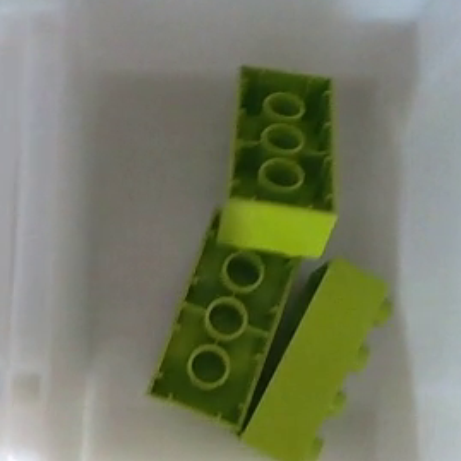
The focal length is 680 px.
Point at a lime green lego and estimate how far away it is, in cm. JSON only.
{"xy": [280, 208], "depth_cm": 18.8}
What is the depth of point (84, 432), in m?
0.23
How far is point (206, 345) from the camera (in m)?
0.21
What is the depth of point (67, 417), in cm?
19.2
